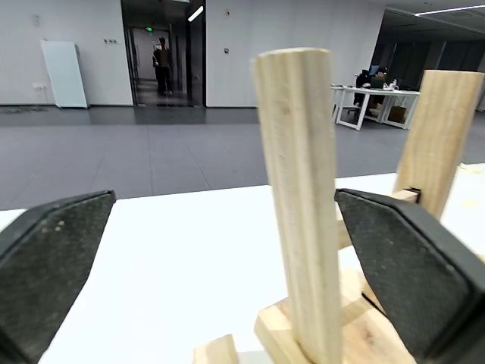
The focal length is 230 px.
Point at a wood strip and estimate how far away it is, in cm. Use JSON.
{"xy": [445, 110], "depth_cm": 18.3}
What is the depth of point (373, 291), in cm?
7.5
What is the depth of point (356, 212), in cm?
8.2
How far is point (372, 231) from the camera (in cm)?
7.4
